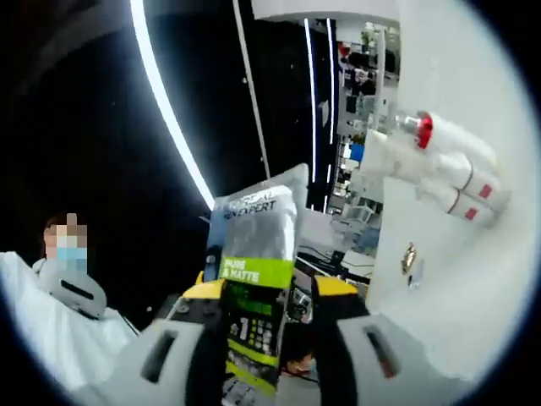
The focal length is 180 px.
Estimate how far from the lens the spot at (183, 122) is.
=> roughly 1.76 m
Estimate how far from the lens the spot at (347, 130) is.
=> roughly 4.89 m
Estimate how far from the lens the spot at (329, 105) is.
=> roughly 4.94 m
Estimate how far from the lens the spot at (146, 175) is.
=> roughly 1.65 m
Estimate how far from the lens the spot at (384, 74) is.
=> roughly 1.39 m
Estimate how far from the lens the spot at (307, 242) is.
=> roughly 4.76 m
